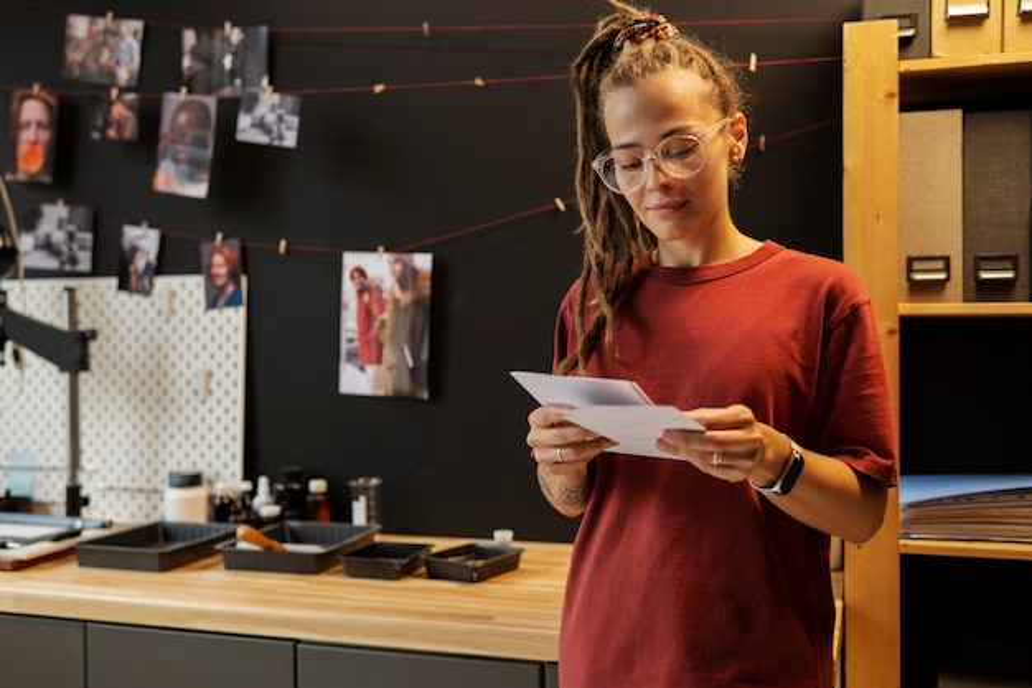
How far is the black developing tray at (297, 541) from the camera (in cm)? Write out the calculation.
Opposite edges: (222, 543), (369, 543)
True span ≈ 32.3 cm
Span in pixels = 369 − 222 = 147 px
Focal length ≈ 1000 px
Distance from the camera = focal length × true span / span in pixels = 1000 × 32.3 / 147 = 219.7 cm
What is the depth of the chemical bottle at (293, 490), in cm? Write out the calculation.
Opposite edges: (291, 466), (291, 519)
True span ≈ 13.4 cm
Span in pixels = 519 − 466 = 53 px
Distance from the camera = focal length × true span / span in pixels = 1000 × 13.4 / 53 = 252.8 cm
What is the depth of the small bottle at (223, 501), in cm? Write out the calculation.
Opposite edges: (221, 481), (222, 522)
True span ≈ 10.4 cm
Span in pixels = √((222 − 221)² + (522 − 481)²) = 41 px
Distance from the camera = focal length × true span / span in pixels = 1000 × 10.4 / 41 = 253.7 cm
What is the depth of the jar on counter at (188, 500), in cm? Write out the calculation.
Opposite edges: (185, 470), (185, 522)
True span ≈ 13.1 cm
Span in pixels = 522 − 470 = 52 px
Distance from the camera = focal length × true span / span in pixels = 1000 × 13.1 / 52 = 251.9 cm
